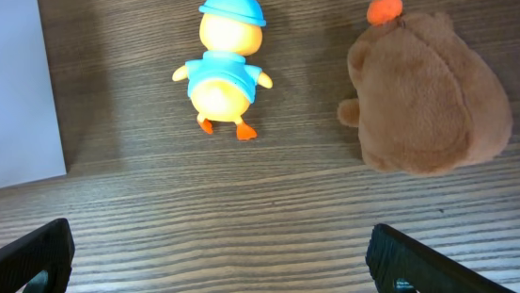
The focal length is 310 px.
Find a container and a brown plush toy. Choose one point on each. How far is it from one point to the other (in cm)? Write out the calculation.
Container: at (8, 86), depth ≈ 23.5 cm
Brown plush toy: at (432, 95), depth ≈ 17.4 cm
Gap across the image ≈ 28.7 cm
Depth gap = 23.5 − 17.4 = 6.1 cm
Distance = √(gap across the image² + depth gap²) = √(28.7² + 6.1²) = 29.3 cm
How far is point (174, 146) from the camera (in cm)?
27.4
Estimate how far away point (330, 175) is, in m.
0.26
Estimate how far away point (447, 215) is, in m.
0.24
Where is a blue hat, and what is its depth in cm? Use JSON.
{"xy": [233, 6], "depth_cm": 22.9}
